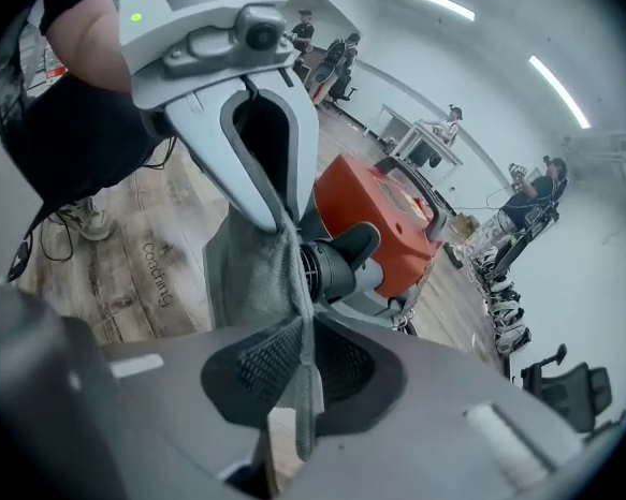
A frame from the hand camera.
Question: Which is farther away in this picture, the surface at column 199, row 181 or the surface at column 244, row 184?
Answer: The surface at column 199, row 181

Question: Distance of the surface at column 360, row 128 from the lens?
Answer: Around 3106 millimetres

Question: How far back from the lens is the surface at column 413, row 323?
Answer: Around 715 millimetres

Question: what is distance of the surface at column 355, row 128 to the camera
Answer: Around 2849 millimetres

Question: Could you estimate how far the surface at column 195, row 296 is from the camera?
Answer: Around 380 millimetres

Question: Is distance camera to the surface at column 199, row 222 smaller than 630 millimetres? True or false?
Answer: True

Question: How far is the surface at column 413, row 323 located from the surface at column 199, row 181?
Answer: Around 1178 millimetres

